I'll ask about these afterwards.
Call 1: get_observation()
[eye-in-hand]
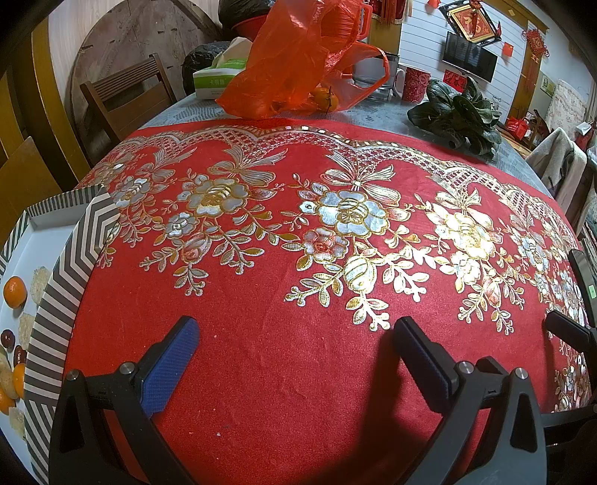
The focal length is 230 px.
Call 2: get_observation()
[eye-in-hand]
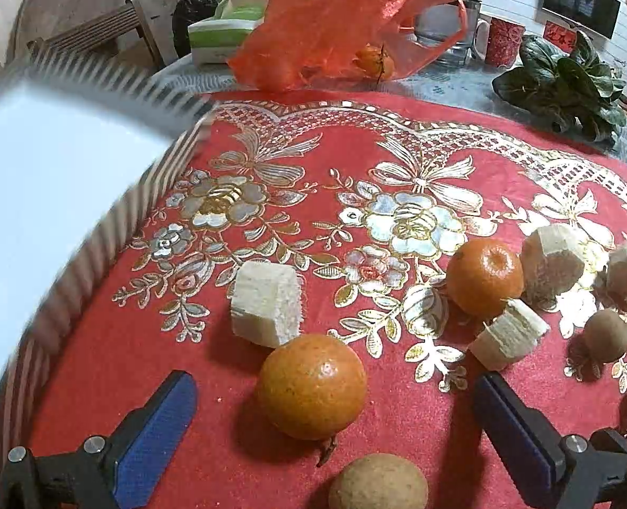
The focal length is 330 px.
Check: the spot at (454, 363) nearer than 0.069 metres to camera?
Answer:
No.
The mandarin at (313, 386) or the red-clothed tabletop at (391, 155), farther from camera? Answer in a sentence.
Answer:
Out of the mandarin at (313, 386) and the red-clothed tabletop at (391, 155), the one further from the camera is the red-clothed tabletop.
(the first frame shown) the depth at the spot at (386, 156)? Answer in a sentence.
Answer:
Seen from the camera, the spot at (386, 156) lies at a depth of 0.215 metres.
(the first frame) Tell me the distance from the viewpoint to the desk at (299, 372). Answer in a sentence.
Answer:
The desk at (299, 372) sits 0.100 metres from the camera.
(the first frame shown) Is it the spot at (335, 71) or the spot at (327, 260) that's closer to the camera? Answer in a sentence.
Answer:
In the depth comparison of the spot at (335, 71) and the spot at (327, 260), the closer one is the spot at (327, 260).
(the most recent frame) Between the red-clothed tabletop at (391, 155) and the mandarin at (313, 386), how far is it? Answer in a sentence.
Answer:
The vector from the mandarin at (313, 386) to the red-clothed tabletop at (391, 155) has a length of 0.166 metres.
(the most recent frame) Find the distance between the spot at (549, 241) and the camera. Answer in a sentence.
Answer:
The spot at (549, 241) has a depth from the camera of 0.113 metres.
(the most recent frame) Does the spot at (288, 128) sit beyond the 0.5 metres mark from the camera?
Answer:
No.
